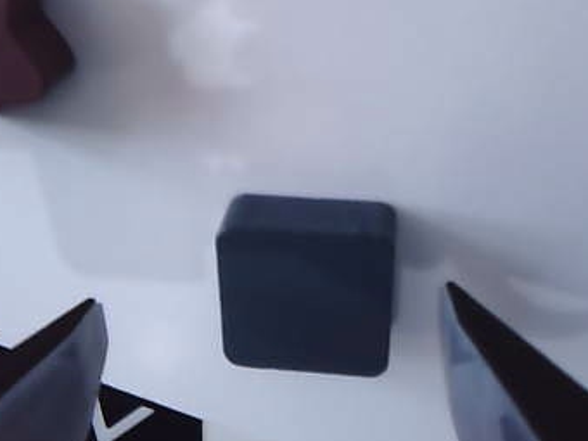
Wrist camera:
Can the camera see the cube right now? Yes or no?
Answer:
yes
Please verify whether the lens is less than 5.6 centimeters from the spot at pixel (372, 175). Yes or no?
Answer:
no
